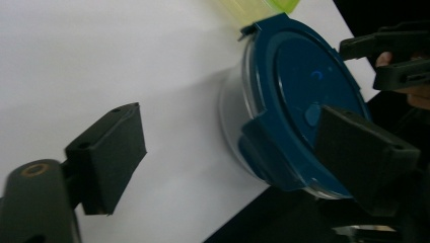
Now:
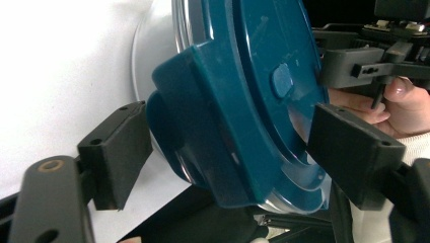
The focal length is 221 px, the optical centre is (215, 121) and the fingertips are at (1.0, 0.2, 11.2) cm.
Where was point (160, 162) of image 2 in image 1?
[246, 175]
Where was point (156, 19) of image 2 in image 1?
[232, 84]
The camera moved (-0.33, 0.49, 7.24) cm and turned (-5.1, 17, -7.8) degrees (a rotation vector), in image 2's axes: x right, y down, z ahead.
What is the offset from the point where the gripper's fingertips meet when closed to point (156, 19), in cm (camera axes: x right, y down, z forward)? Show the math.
Match in image 1: (232, 84)
Lens distortion: small
Corrected for the turn = (232, 84) rotated by (5.1, -17, 7.8) degrees = (172, 61)
Parallax in y = 61 - 19 = 42 px
Pixels from centre = 61 - 121 = -60 px
Depth = (focal length · move down - pixels from centre · move ahead) / parallax = (221 · 0.49 - (-60) · 7.24) / 42 = (108.29 - (-434.4)) / 42 = 542.69 / 42 = 12.9 cm
Right of the camera = (x - centre x) · depth / focal length = (156 - 215) · 12.9 / 221 = -3.4 cm
Down from the camera = (y - centre y) · depth / focal length = (19 - 121) · 12.9 / 221 = -6.0 cm
From the fingertips = (right, down, depth) - fingertips = (-3.4, -6.0, 12.9) - (1.0, 0.2, 11.2) = (-4.4, -6.2, 1.7) cm
Is that point where the fingertips would close? no
